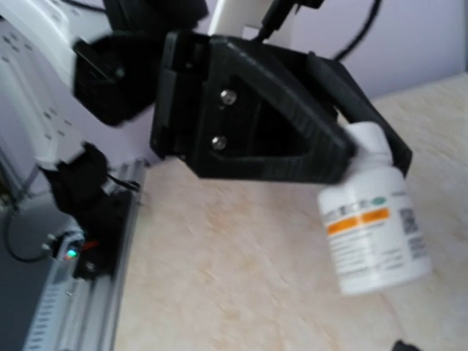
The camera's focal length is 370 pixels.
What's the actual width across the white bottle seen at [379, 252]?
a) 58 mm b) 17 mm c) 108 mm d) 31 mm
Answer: d)
